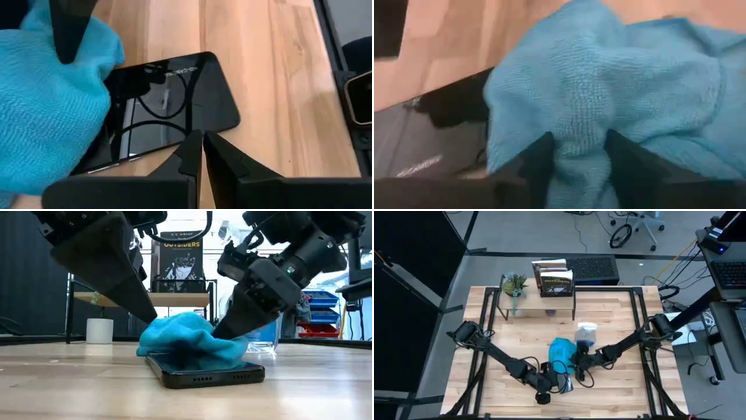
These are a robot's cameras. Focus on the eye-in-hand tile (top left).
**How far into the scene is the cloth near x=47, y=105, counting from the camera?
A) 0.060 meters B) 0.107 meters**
B

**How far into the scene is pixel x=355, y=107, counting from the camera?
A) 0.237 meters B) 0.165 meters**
B

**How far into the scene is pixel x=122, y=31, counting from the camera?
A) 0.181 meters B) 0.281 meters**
A

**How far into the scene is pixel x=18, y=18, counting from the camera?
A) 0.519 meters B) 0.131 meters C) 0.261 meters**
B

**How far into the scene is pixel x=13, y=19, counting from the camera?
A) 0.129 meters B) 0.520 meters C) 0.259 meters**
A

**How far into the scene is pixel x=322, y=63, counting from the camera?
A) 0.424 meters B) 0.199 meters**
B

